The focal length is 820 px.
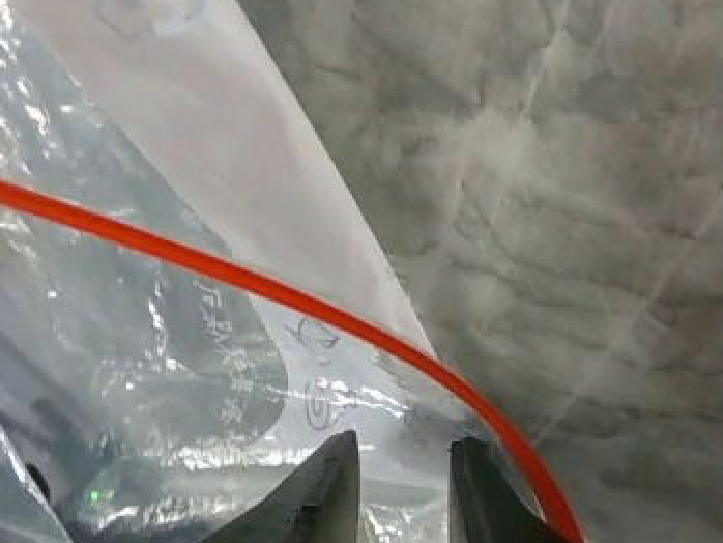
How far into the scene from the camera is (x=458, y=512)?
12.4 cm

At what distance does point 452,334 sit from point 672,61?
0.207ft

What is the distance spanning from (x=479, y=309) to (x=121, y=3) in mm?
73

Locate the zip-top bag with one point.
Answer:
(65,380)

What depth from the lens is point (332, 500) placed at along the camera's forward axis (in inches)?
4.76

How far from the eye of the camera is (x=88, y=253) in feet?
0.55

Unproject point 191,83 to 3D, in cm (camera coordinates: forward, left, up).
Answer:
(13.4, 2.6, 2.9)

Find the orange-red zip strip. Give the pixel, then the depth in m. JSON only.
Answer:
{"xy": [168, 255], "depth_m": 0.154}

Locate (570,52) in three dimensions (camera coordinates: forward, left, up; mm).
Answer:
(84, -21, 22)

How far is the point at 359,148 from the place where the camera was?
0.396 feet

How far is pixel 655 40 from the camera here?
75mm

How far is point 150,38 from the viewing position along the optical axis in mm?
134

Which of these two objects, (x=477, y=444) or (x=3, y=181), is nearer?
(x=477, y=444)

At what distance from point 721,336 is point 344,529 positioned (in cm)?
7.6

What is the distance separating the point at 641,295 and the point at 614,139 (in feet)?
0.06

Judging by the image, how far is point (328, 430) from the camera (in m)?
0.15

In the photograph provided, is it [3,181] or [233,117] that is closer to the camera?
[233,117]

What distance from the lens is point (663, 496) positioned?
0.362ft

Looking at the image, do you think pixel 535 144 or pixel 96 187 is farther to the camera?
pixel 96 187
